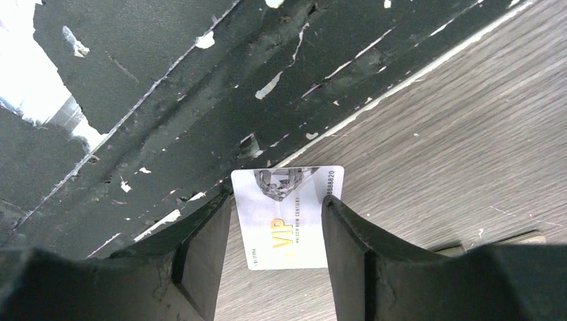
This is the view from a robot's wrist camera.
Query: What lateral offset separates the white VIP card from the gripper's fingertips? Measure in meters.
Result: Roughly 0.003 m to the right for the white VIP card.
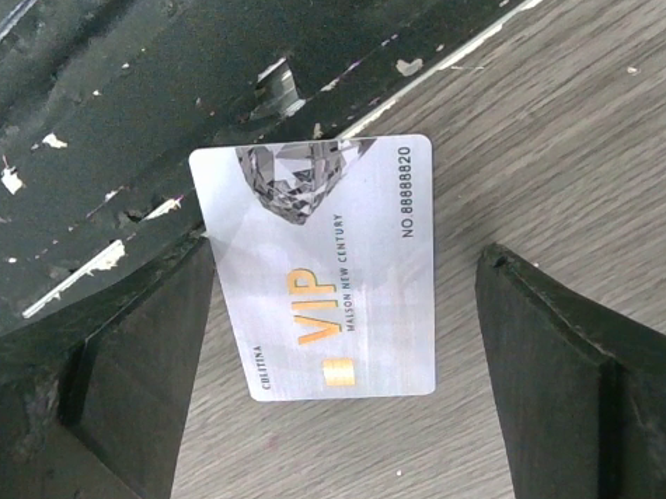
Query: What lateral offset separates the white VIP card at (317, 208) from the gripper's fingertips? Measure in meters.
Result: Roughly 0.005 m to the left for the white VIP card.
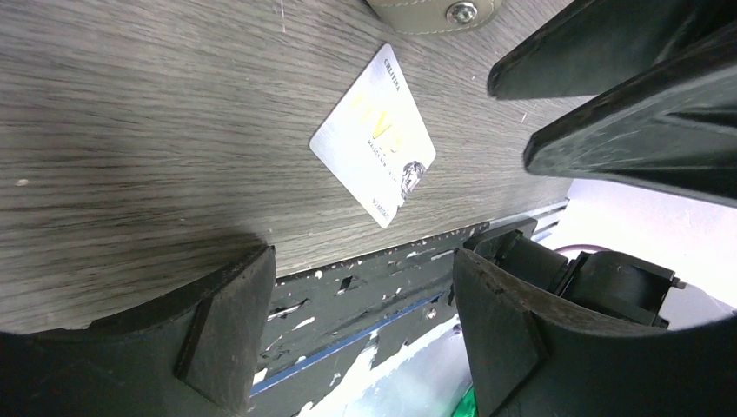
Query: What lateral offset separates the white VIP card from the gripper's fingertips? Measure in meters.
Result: Roughly 0.004 m to the right for the white VIP card.
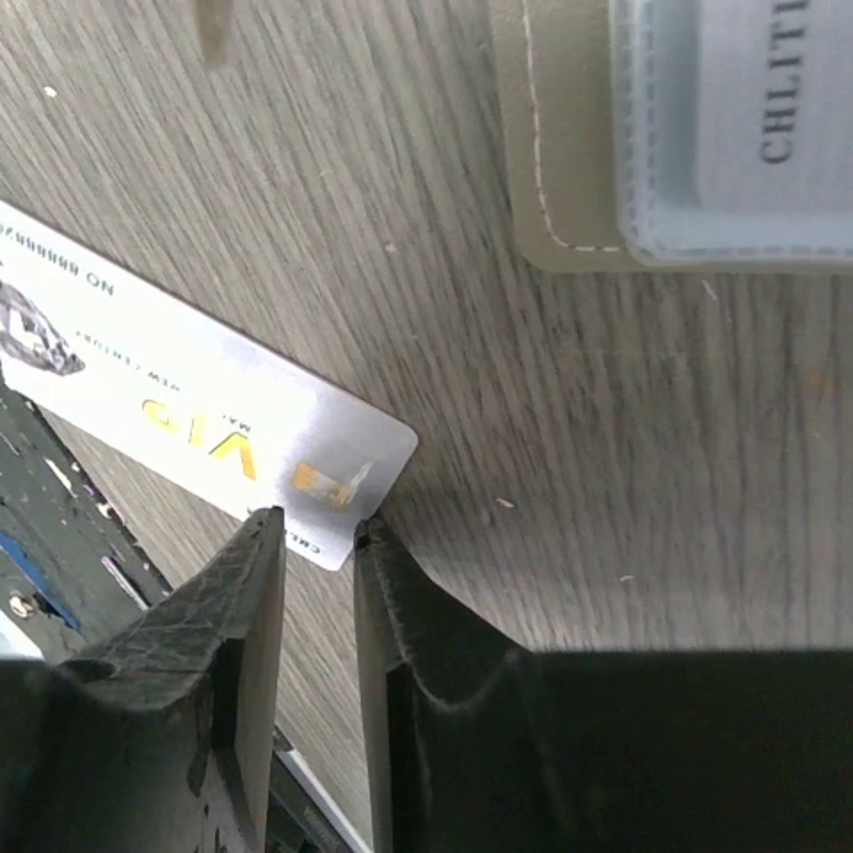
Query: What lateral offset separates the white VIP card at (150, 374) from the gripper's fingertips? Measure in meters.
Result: Roughly 0.031 m to the left for the white VIP card at (150, 374).
